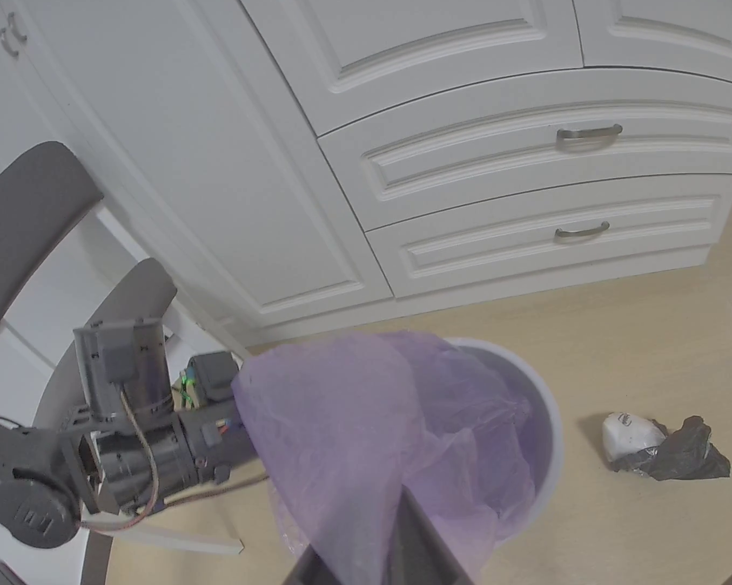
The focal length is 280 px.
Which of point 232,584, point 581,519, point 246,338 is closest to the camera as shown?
point 581,519

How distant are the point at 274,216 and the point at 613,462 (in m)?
0.70

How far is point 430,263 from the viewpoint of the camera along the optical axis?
1.819 feet

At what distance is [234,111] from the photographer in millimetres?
376

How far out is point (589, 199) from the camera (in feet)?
1.33

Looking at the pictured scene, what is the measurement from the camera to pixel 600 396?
1.236 feet

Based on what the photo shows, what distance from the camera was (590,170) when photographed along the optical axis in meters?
0.37

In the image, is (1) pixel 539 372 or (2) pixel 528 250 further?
(2) pixel 528 250

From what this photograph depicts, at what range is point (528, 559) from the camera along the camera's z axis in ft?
0.83

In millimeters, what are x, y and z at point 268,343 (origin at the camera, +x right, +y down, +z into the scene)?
(-303, 152, 833)

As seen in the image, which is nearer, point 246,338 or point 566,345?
point 566,345

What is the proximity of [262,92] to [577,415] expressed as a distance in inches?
27.96

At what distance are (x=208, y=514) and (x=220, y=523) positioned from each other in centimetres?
5.4

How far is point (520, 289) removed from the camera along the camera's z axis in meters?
0.58

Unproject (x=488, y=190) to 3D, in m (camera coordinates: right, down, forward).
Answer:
(0.199, -0.173, 0.434)

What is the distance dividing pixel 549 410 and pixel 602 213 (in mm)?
424

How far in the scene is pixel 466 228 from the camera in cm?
49.0

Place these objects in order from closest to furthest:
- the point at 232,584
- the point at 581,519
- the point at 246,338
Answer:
the point at 581,519 → the point at 232,584 → the point at 246,338

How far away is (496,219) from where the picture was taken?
46.9 cm

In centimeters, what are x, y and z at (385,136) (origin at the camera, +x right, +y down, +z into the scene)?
(2.9, -23.2, 39.6)

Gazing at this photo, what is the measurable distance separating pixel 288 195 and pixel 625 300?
0.72 m

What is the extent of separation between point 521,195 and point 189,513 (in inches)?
40.26

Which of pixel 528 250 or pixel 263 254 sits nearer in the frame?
pixel 528 250
